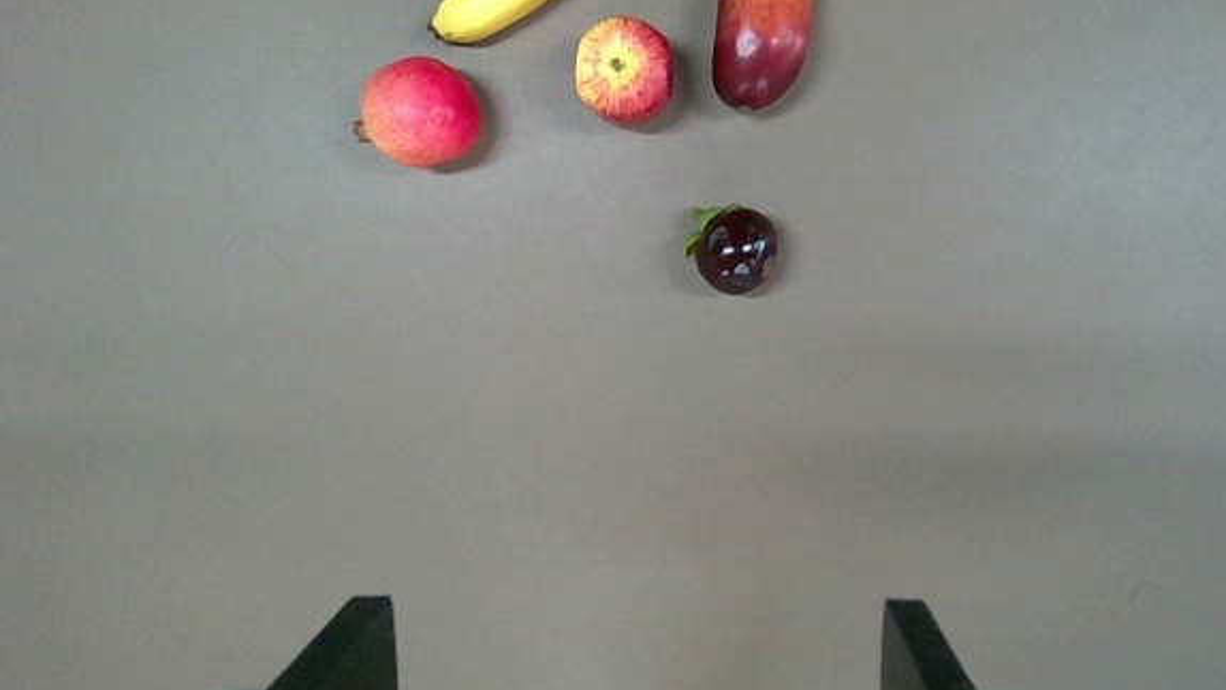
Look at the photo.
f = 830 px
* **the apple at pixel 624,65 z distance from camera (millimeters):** 543
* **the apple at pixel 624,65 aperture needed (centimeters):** 6.3
